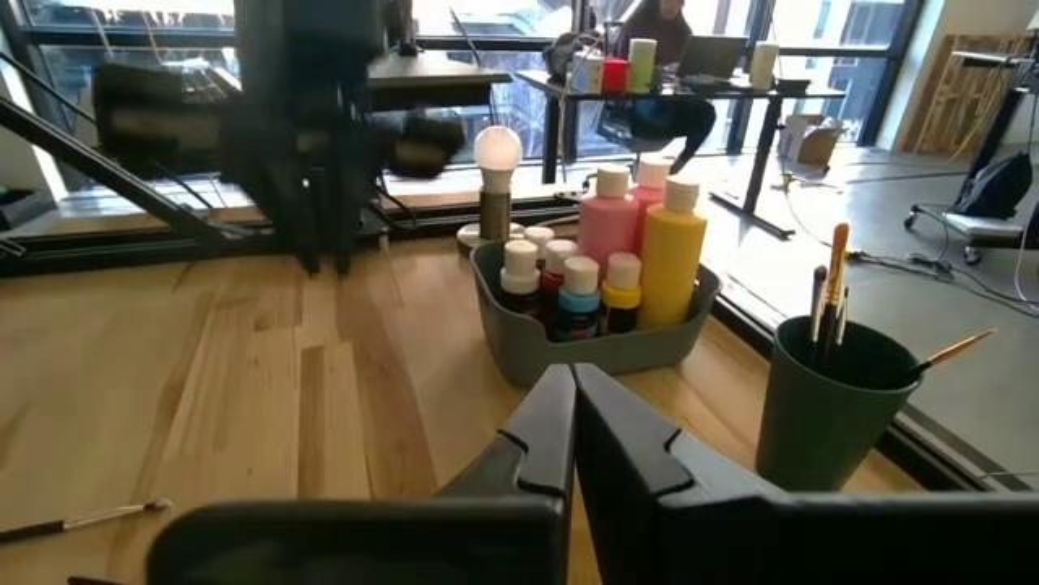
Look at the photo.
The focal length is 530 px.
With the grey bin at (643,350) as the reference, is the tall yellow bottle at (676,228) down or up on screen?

up

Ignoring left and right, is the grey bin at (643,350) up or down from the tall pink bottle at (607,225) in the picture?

down

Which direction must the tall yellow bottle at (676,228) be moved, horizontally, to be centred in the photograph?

left

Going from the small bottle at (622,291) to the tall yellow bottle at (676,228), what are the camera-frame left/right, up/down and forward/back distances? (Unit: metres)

right 0.04 metres, up 0.05 metres, back 0.02 metres

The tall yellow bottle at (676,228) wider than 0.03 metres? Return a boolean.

true

